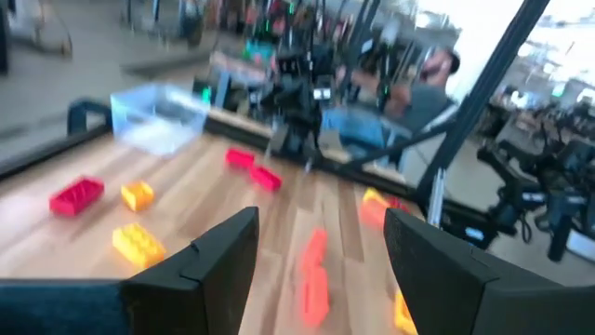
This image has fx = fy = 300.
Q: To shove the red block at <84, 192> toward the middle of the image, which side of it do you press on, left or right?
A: left
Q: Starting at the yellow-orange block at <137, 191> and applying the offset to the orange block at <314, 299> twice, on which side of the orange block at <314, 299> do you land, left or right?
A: right
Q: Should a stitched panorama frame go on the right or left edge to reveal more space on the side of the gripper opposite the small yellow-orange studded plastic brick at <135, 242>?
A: right
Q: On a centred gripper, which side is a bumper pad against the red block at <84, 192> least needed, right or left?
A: right
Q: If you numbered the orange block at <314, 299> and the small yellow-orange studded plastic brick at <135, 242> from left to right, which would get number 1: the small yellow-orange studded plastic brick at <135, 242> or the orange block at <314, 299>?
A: the small yellow-orange studded plastic brick
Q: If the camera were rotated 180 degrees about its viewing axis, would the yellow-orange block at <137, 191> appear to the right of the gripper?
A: yes
